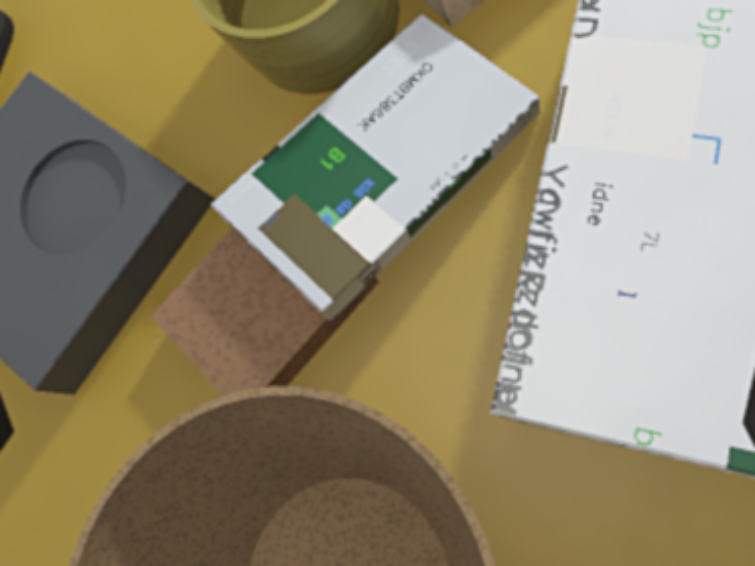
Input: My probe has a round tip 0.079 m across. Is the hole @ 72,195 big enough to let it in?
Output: No
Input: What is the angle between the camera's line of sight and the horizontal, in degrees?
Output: 69 degrees
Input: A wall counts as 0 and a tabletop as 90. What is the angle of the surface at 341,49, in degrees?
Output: 2 degrees
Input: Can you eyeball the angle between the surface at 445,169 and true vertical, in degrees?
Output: 80 degrees
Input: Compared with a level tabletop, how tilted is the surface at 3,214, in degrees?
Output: 0 degrees
